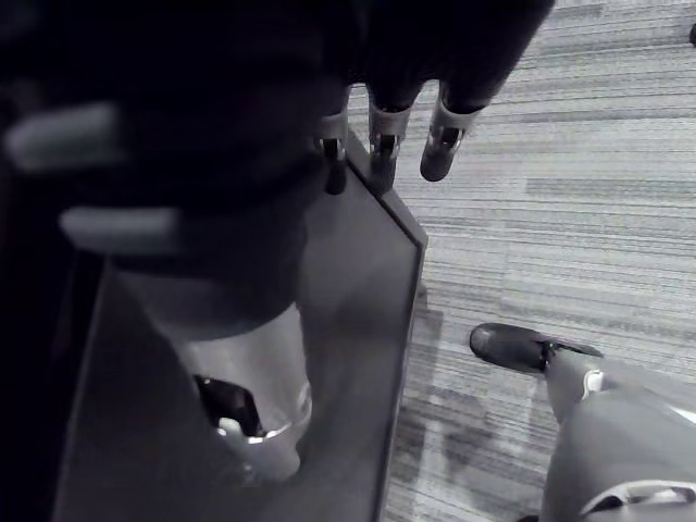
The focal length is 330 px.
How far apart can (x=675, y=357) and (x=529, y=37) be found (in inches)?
25.60

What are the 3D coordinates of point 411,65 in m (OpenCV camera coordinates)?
(0.016, -0.045, 0.072)

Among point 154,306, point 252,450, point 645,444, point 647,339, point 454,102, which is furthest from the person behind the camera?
point 647,339

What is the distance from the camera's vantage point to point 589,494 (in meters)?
0.17

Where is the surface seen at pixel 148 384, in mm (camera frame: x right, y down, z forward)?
(-62, 37, 107)

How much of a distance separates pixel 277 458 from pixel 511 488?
23.83 inches

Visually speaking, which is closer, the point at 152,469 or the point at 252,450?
the point at 252,450

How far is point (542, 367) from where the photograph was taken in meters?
0.50

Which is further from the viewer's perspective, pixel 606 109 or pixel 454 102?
pixel 606 109

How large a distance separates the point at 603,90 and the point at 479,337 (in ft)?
1.57

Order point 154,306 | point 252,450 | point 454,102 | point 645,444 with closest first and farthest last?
point 154,306
point 252,450
point 454,102
point 645,444

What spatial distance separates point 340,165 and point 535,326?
1.766 ft

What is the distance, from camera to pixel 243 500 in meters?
0.15

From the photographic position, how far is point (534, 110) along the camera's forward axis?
23.73 inches

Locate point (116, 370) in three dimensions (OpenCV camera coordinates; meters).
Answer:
(-0.067, 0.030, 0.098)

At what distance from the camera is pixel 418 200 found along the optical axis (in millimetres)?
666

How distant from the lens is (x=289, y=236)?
0.213 feet

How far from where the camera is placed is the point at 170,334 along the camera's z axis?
65 mm

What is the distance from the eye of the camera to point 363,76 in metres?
0.07

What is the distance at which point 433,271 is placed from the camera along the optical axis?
63.1 cm

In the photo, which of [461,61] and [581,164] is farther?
[581,164]

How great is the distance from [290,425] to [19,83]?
8.6 cm
